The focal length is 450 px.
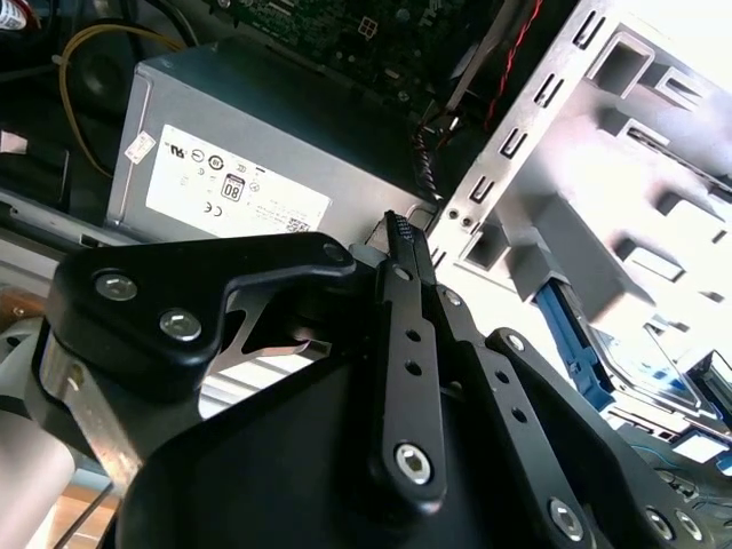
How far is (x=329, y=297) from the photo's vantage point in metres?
0.109

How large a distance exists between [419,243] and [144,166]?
0.437 feet

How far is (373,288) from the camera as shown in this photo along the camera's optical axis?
11.5 cm

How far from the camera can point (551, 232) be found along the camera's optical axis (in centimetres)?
34.3

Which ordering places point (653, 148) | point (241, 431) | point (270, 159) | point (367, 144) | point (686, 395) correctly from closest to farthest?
point (241, 431)
point (270, 159)
point (367, 144)
point (686, 395)
point (653, 148)

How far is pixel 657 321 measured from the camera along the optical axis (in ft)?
1.229

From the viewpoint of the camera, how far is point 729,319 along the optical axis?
1.381 feet

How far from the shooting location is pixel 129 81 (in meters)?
0.323

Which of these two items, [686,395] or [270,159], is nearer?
[270,159]

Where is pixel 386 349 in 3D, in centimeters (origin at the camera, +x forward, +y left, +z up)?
(8.5, -0.4, -1.5)

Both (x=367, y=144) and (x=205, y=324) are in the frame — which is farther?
(x=367, y=144)

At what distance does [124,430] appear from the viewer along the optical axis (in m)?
0.065

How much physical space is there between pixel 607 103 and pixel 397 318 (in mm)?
308

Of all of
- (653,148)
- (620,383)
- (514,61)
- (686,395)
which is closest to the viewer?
(514,61)

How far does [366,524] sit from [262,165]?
6.54 inches

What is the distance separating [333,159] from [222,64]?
0.293 ft

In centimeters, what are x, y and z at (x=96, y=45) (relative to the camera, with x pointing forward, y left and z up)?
(31.0, 18.5, 15.7)

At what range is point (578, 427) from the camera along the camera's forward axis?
0.092 meters

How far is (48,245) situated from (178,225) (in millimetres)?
61

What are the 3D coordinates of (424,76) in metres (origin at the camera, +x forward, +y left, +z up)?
(0.304, -0.041, 0.132)

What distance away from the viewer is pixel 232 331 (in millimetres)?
94

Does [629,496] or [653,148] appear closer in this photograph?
[629,496]

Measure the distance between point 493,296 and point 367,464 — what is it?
0.377 metres
